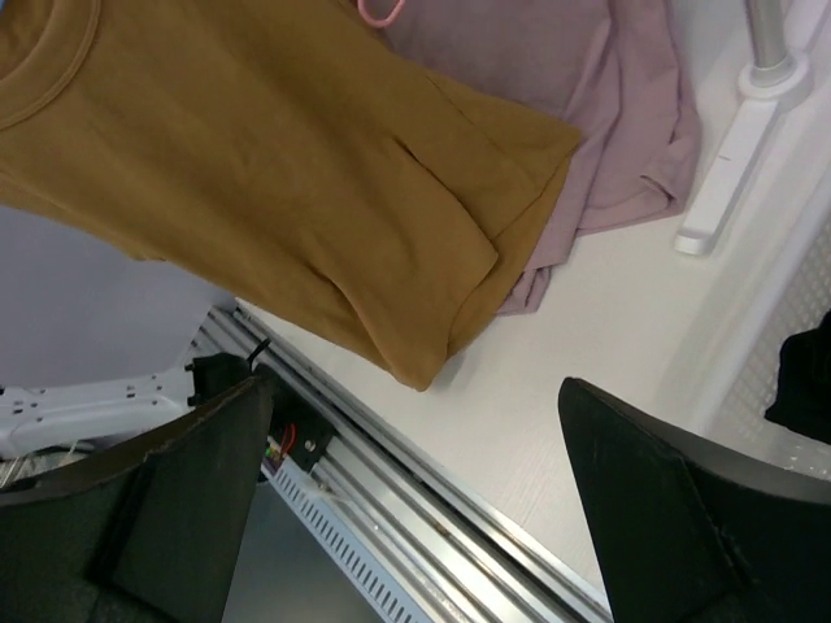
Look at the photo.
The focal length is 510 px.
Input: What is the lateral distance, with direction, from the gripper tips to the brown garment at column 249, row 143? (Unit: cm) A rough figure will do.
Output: Left by 13 centimeters
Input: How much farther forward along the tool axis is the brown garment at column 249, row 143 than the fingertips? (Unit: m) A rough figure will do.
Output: 0.28 meters
